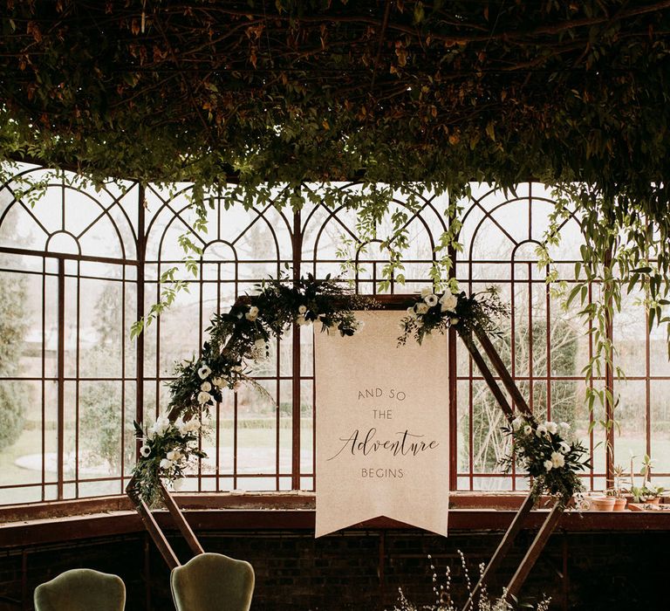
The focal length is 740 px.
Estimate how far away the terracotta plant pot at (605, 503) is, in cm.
518.8
